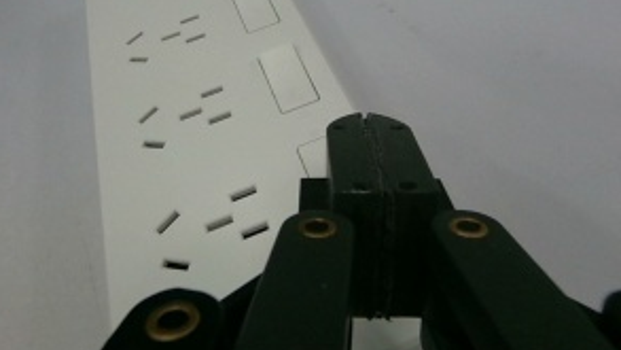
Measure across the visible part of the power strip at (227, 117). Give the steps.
Physical size ≈ 8.8 cm
Endpoints: (97, 128), (350, 107)
Size in the image = √((350 - 97)² + (128 - 107)²) = 254 px
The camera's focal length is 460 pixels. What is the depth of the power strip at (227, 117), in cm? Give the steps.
Depth = focal length × physical size / size in the image = 460 × 8.8 / 254 = 15.9 cm
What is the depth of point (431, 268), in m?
0.071
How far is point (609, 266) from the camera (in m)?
0.132
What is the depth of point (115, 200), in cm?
14.0
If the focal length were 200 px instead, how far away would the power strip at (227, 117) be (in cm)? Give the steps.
Depth = focal length × physical size / size in the image = 200 × 8.8 / 254 = 6.9 cm
